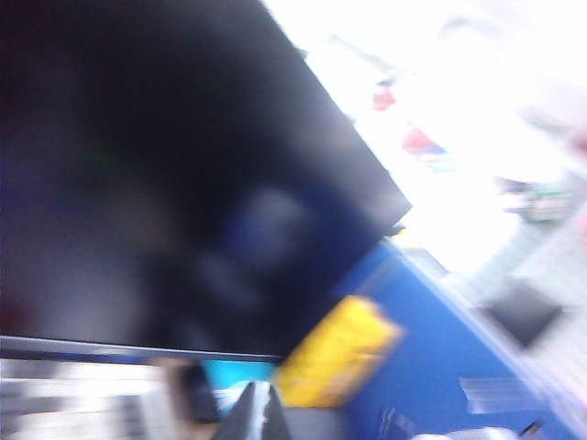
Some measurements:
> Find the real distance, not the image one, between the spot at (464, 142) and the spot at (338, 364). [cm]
about 198.6 cm
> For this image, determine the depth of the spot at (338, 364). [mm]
about 862 mm
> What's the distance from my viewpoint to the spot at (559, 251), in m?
about 1.986 m
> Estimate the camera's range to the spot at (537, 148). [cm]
about 222.4 cm
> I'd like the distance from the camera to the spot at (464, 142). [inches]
about 97.2 in
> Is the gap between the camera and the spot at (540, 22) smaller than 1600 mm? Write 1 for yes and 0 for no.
0
